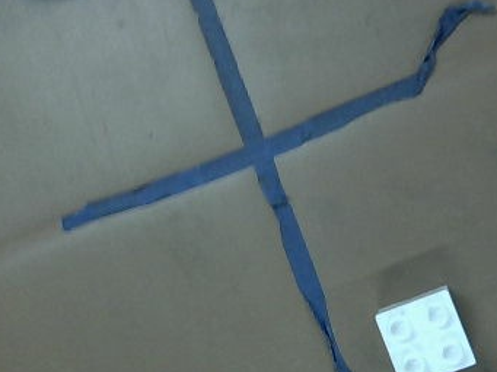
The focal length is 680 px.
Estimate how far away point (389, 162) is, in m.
0.295
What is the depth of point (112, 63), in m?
0.319
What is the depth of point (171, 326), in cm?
31.2
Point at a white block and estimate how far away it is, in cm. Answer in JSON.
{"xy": [421, 328], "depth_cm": 27.2}
